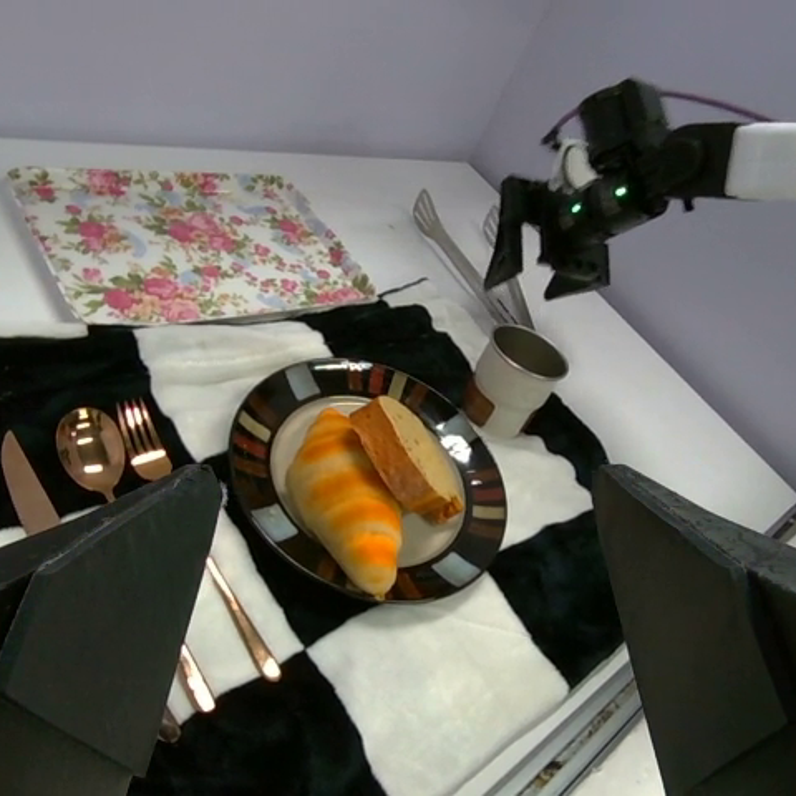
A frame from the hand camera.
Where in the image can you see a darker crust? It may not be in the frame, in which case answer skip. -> column 403, row 456
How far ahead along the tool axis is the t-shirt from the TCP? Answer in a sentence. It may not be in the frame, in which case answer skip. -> skip
